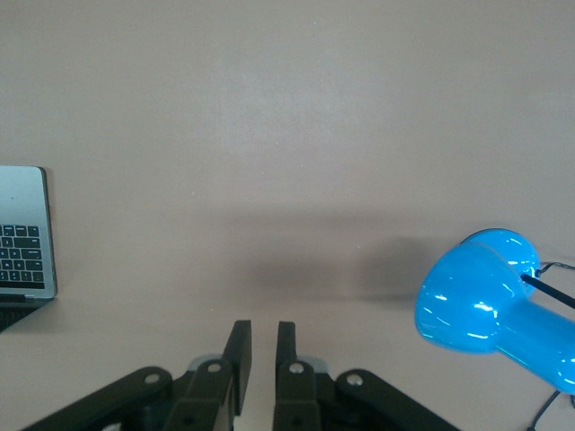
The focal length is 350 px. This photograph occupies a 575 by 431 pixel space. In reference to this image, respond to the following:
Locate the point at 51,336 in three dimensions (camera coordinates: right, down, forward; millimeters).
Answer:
(-399, 200, 577)

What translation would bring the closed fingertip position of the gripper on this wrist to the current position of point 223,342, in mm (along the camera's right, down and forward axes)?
(-100, 149, 412)

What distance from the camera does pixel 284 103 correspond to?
50.8 centimetres

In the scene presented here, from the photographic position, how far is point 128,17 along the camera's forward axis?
489mm

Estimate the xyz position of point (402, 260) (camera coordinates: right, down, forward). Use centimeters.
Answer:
(17.7, 6.9, 54.8)

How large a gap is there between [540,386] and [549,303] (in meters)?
0.149

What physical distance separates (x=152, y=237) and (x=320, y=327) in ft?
1.003

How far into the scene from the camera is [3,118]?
1.692ft

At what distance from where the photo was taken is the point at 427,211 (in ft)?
1.752

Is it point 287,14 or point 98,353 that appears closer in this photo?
point 287,14

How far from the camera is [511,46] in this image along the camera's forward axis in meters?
0.490

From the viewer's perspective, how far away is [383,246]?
54.5 cm

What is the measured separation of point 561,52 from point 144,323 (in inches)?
29.67

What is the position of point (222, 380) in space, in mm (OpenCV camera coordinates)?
(-22, 53, 112)

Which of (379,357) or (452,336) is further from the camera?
(379,357)

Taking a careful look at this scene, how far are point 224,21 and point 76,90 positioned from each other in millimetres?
239

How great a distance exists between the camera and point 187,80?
1.651 ft

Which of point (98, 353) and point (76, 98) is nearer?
point (76, 98)

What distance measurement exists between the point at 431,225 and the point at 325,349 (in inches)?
10.42

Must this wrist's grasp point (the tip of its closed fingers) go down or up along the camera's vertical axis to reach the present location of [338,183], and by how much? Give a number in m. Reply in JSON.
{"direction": "up", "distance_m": 0.110}

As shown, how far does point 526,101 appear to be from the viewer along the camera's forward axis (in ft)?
1.652

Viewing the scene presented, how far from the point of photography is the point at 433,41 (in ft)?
1.609

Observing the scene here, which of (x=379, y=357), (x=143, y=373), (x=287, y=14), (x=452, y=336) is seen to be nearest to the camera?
(x=143, y=373)

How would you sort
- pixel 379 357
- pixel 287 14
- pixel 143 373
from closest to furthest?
pixel 143 373 < pixel 287 14 < pixel 379 357

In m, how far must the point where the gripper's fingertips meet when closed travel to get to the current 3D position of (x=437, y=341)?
0.241

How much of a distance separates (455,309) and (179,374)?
1.547ft

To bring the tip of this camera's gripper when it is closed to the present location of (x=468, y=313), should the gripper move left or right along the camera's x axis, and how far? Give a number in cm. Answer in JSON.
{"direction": "right", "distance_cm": 17.1}
